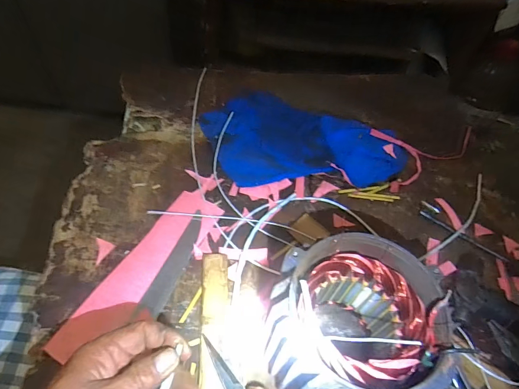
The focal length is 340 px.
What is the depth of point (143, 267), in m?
0.451
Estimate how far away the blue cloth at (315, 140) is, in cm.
61.7
